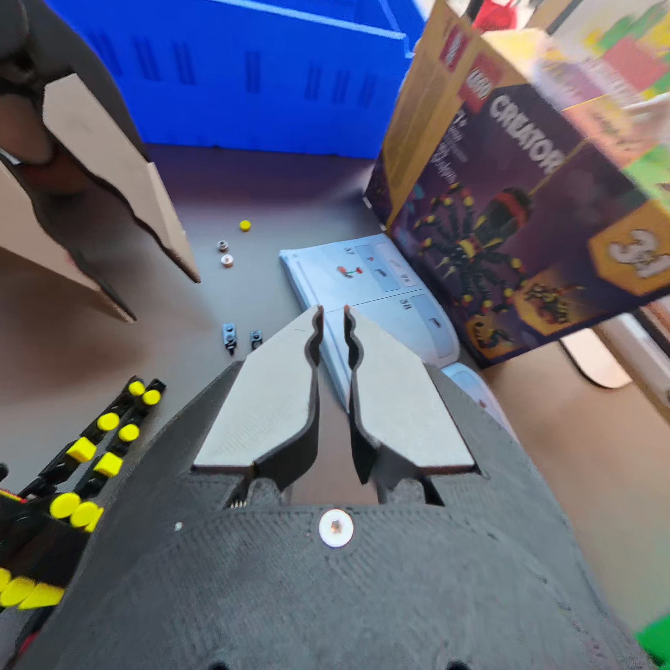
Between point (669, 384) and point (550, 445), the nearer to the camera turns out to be point (669, 384).
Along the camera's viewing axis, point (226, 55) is 20 centimetres out.
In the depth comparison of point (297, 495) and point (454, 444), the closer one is point (454, 444).
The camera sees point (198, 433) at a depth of 7 centimetres.
